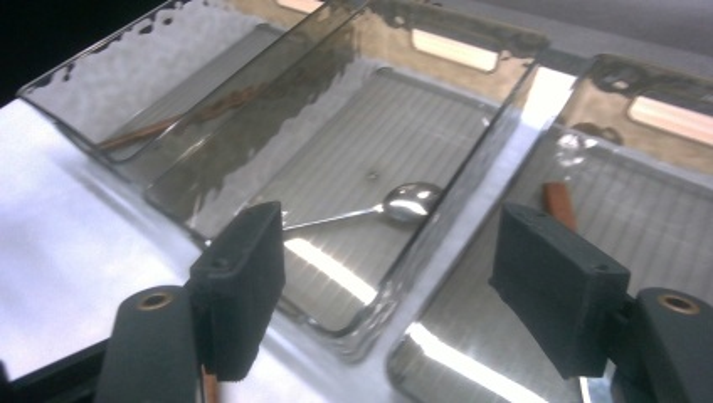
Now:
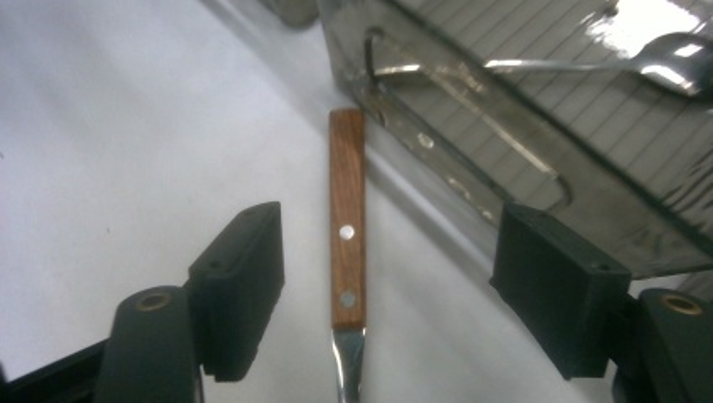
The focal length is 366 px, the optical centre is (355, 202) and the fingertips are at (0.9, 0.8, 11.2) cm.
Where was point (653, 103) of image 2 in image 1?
[400, 228]
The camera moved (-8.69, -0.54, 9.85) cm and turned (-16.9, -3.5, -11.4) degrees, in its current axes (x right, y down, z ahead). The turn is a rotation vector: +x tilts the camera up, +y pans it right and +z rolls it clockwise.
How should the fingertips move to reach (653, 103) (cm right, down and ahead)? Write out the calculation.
Same point in image 1: (400, 228)
Lens distortion: small
Without the rotation = (400, 228) rotated by (16.9, 3.5, 11.4) degrees = (429, 130)
Disparity in x = 429 - 653 = -224 px
Pixels from centre = 429 - 355 = 74 px
Depth = (focal length * move right - pixels from centre * move ahead) / disparity = (366 * (-8.69) - 74 * 9.85) / (-224) = (-3180.54 - 728.9) / (-224) = -3909.44 / (-224) = 17.5 cm
Right of the camera: about 14.4 cm
Down from the camera: about -4.8 cm
From the fingertips = (right, down, depth) - fingertips = (14.4, -4.8, 17.5) - (0.9, 0.8, 11.2) = (13.5, -5.6, 6.3) cm
Between the fingers? no
